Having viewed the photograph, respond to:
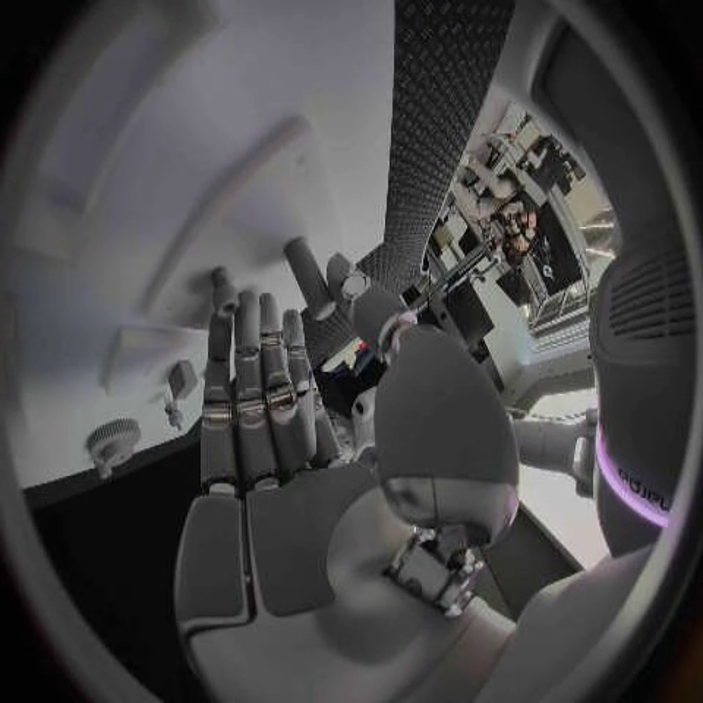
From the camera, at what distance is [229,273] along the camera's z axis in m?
0.096

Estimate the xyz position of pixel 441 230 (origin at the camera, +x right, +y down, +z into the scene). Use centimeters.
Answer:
(62.8, -64.0, 112.5)

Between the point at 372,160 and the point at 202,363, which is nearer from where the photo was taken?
the point at 372,160

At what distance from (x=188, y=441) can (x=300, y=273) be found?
408mm

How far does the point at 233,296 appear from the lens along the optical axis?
3.47 inches

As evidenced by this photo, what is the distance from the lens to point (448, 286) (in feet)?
3.797

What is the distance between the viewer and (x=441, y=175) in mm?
165

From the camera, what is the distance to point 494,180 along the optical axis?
60.01 inches

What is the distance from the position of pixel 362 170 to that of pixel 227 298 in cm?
9.7

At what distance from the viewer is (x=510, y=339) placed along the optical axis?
293.5cm

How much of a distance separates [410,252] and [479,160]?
2610 mm

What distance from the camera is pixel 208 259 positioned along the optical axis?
79 millimetres

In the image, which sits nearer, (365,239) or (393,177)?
(393,177)

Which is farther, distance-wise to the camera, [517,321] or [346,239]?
[517,321]

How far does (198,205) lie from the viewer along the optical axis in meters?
0.056

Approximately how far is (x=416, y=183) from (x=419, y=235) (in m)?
0.128

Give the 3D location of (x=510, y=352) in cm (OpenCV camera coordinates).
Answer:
(311.8, 1.9, 299.0)
